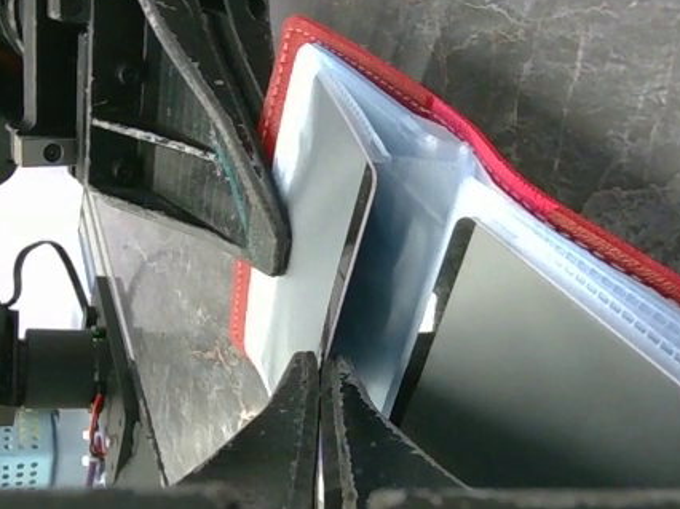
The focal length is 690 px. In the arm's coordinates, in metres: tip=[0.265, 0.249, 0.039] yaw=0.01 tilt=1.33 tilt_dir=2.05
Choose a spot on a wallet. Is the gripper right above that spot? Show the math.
Wallet: pixel (423, 225)
Where the gripper would land: (452, 368)
Error right in the picture ≈ 0.029 m, ignoring height (the point only appears left of the landing spot because of the viewpoint)
Error up in the picture ≈ 0.026 m
Picture right, in the arm's axes = (cos(yaw), sin(yaw)) = (cos(0.01), sin(0.01)) = (1.000, 0.010)
Picture up, in the arm's axes = (-sin(yaw), cos(yaw)) = (-0.010, 1.000)
Move = error right · picture right + error up · picture up = 0.029 · (1.000, 0.010) + 0.026 · (-0.010, 1.000) = (0.029, 0.026) m
Goal = tip + move = (0.265, 0.249) + (0.029, 0.026) = (0.294, 0.275) m
Length of the move = √(0.029² + 0.026²) = 0.039 m
Lined up (within 0.02 m)? 0.039 ≥ 0.02, so no
